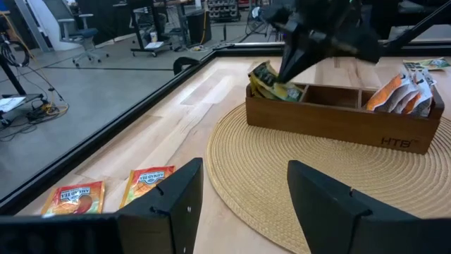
Looking down the gripper's axis, how far ahead of the tips is the long brown wooden box at column 338, row 116 in cm?
19.6 centimeters

left or right of the gripper, the long brown wooden box at column 338, row 116?
right

